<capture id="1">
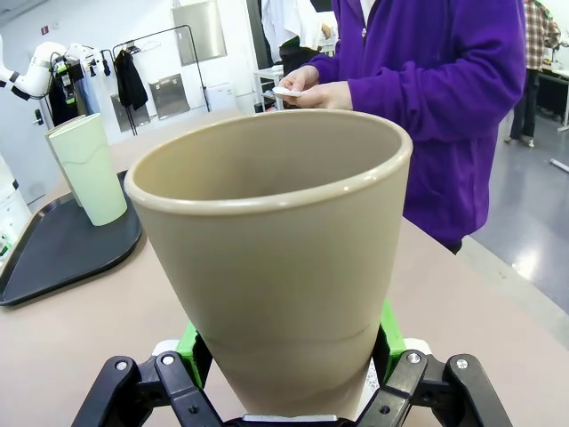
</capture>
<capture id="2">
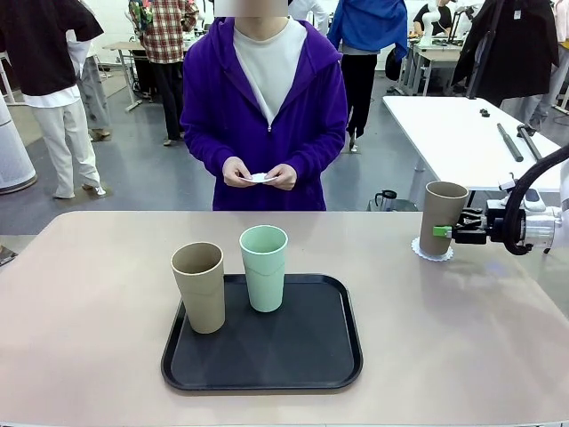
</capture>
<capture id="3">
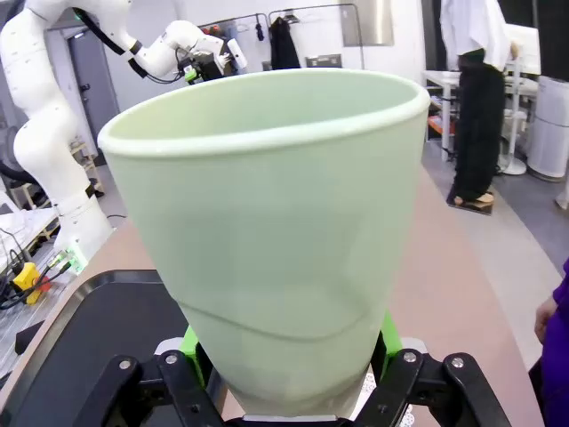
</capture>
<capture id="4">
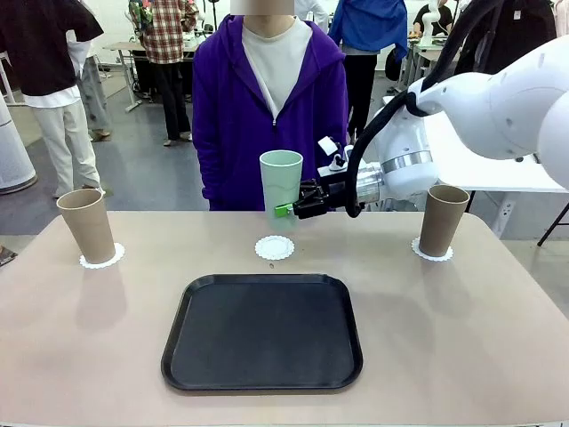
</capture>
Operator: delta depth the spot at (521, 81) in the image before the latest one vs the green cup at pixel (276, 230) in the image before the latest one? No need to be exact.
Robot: Just about 2.1 m.
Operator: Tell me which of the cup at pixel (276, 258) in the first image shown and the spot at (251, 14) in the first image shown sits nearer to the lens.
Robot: The cup at pixel (276, 258) in the first image shown, by the look of it.
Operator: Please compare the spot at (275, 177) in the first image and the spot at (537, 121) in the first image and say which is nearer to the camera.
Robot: I'd say the spot at (275, 177) in the first image.
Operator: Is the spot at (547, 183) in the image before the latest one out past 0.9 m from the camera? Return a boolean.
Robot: true
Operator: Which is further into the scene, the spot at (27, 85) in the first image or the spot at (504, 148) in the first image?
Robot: Farther: the spot at (504, 148) in the first image
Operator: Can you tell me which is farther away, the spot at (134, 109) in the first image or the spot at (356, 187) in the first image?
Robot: Probably the spot at (134, 109) in the first image.
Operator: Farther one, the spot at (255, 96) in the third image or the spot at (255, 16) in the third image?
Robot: The spot at (255, 16) in the third image, it's more distant.
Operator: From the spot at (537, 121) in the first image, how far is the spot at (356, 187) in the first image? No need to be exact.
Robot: My estimate is 4.7 m.
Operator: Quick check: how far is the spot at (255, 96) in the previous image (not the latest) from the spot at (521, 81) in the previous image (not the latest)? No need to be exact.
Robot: I'd say 3.2 m.
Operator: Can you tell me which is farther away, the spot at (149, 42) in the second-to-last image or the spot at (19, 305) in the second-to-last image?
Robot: The spot at (149, 42) in the second-to-last image lies farther out.
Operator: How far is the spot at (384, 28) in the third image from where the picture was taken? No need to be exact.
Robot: About 3.2 m from the camera.
